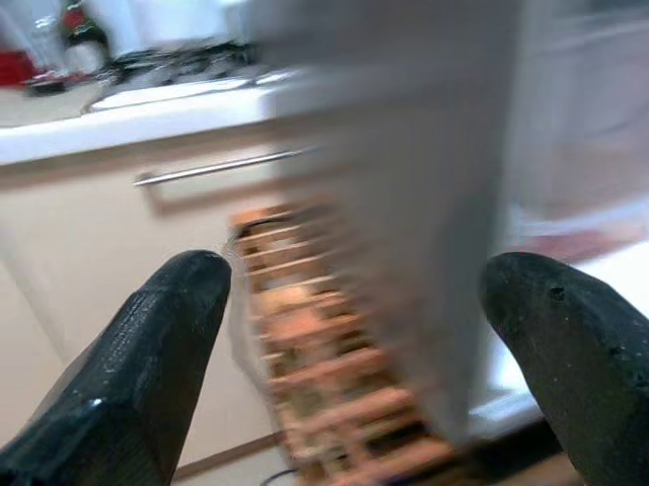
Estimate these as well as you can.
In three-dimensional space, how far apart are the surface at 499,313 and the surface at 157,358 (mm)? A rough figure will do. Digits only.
74
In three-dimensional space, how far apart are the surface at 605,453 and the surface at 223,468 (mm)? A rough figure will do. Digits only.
994
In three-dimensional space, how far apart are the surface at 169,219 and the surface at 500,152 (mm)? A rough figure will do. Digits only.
528
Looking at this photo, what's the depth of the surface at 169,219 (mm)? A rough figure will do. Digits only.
592
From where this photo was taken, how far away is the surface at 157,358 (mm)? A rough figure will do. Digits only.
63
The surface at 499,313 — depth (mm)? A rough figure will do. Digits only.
95
